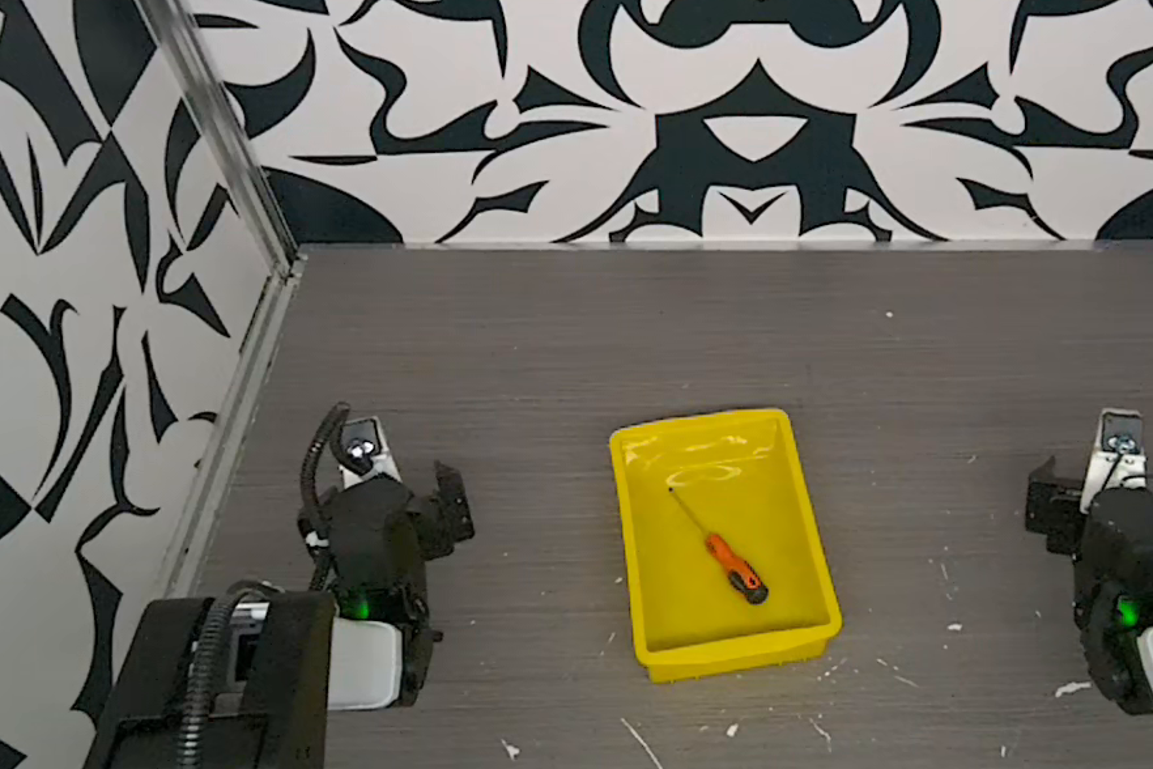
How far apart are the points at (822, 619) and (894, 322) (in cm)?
43.3
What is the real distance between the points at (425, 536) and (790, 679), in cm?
35.0
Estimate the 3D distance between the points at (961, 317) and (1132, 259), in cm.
24.4
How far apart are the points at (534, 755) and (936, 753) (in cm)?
34.6
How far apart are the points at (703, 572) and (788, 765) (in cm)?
19.5
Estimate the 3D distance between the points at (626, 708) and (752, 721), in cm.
11.3
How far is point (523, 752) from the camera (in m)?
0.853
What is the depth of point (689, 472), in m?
1.022
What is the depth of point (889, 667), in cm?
90.4
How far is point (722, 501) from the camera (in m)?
0.999
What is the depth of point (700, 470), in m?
1.017
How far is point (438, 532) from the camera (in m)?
0.877
